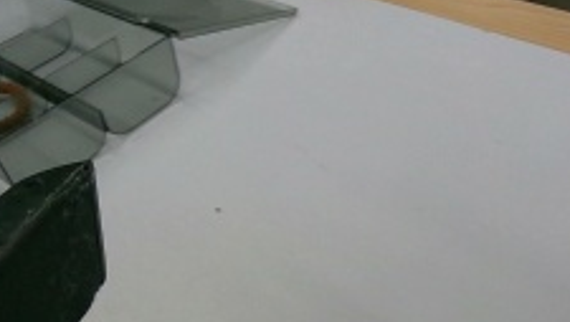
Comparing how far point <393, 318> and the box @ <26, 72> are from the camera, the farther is the box @ <26, 72>.
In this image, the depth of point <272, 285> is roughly 24.6 centimetres.
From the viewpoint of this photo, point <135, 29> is 35.7 centimetres away.
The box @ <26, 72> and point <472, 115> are 28.1 centimetres apart.
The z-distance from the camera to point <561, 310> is 22.2 centimetres.
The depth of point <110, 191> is 30.0 centimetres.
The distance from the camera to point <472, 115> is 31.8 centimetres.
